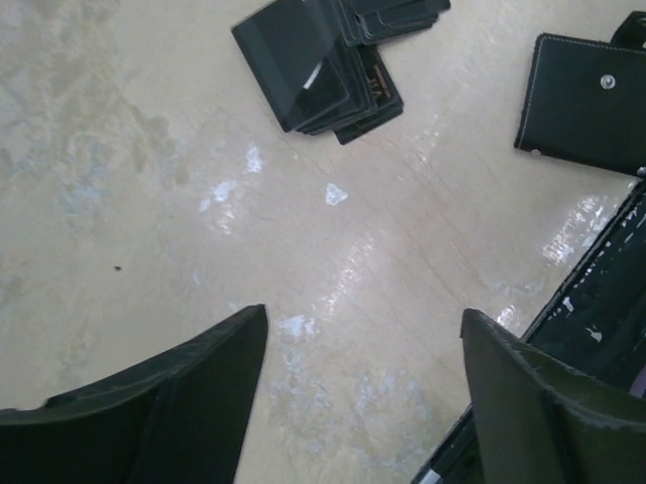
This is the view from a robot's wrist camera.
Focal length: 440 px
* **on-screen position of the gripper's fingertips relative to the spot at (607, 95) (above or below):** below
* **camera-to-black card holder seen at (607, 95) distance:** 11.4 inches
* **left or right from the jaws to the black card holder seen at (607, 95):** right
